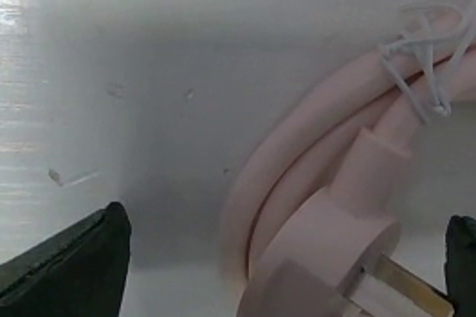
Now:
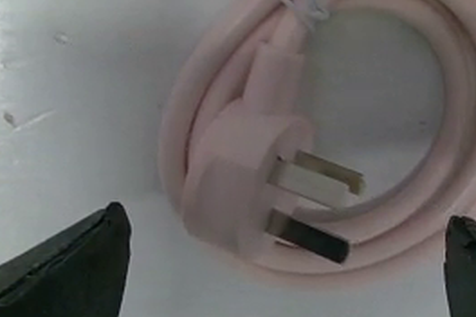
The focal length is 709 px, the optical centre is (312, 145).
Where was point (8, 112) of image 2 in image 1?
[53, 169]
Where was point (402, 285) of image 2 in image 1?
out of view
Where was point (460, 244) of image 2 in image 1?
on the gripper
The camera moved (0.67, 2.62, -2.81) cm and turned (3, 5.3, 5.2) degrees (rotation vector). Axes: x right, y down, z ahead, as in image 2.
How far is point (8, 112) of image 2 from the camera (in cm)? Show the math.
Match in image 1: (53, 169)
Lens distortion: small
Without the rotation = (53, 169) rotated by (-3, -5.3, -5.2) degrees = (-20, 235)
Disparity in y = 235 - 112 = 123 px
Pixels from centre = 235 - 145 = 90 px
Depth = (focal length · move down - pixels from centre · move ahead) / disparity = (709 · 2.62 - 90 · (-2.81)) / 123 = (1857.58 - (-252.9)) / 123 = 2110.48 / 123 = 17.2 cm
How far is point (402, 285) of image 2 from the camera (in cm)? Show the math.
Match in image 1: out of view, so can't triangulate
Estimated depth ≈ 22.3 cm
